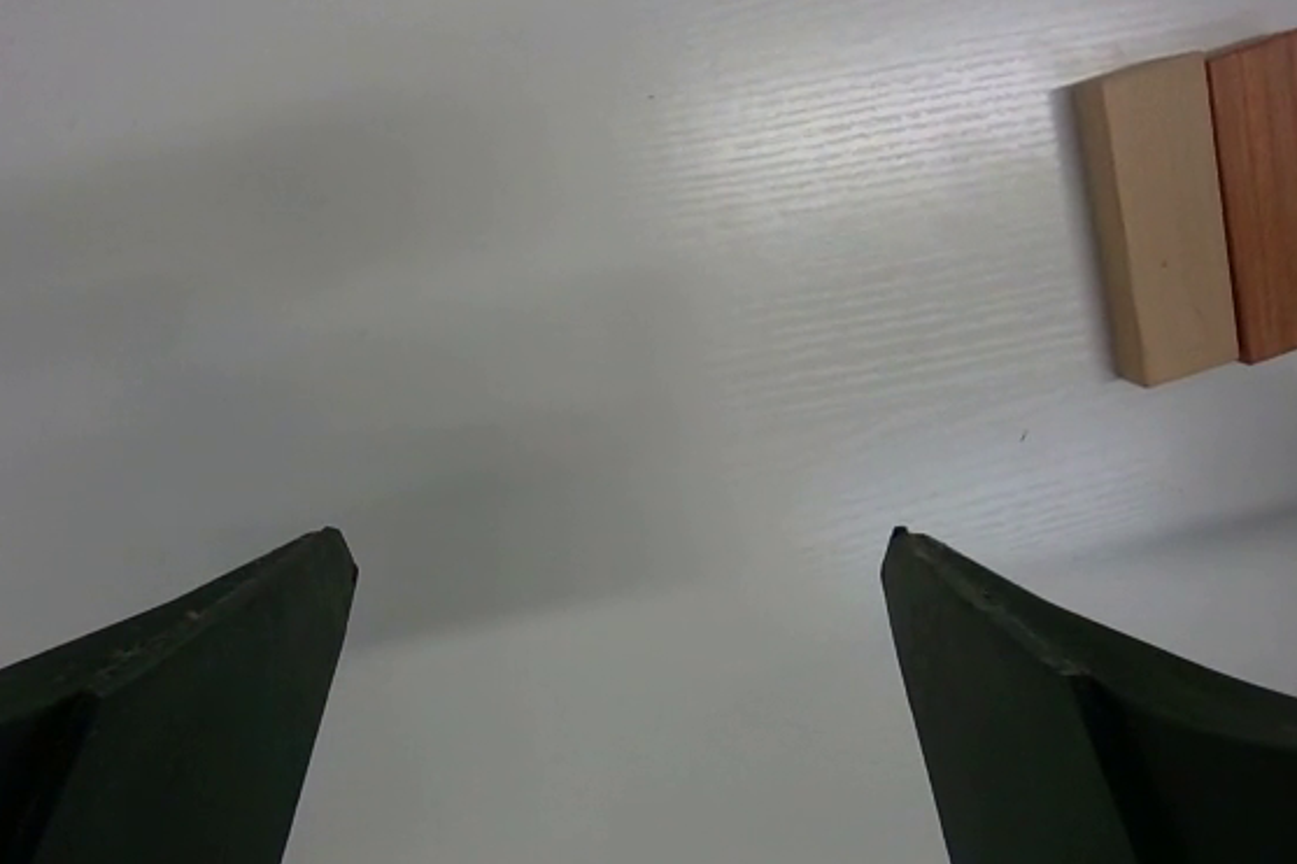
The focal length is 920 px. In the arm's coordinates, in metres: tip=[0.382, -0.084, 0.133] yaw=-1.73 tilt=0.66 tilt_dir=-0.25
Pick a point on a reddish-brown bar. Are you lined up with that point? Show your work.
Reddish-brown bar: pixel (1263, 85)
Spot straight below the gripper: (599, 408)
Offset right in the image ≈ 0.182 m
Offset up in the image ≈ 0.090 m
Image right, in the arm's axes = (cos(yaw), sin(yaw)) = (cos(-1.73), sin(-1.73)) = (-0.159, -0.987)
Image up, in the arm's axes = (-sin(yaw), cos(yaw)) = (0.987, -0.159)
Move = offset right * image right + offset up * image up = 0.182 * (-0.159, -0.987) + 0.090 * (0.987, -0.159) = (0.060, -0.194) m
Goal = tip + move = (0.382, -0.084) + (0.060, -0.194) = (0.442, -0.278) m
Distance to move = sqrt(0.060^2 + (-0.194)^2) = 0.203 m
Lined up (within 0.02 m)? 0.203 >= 0.02, so no
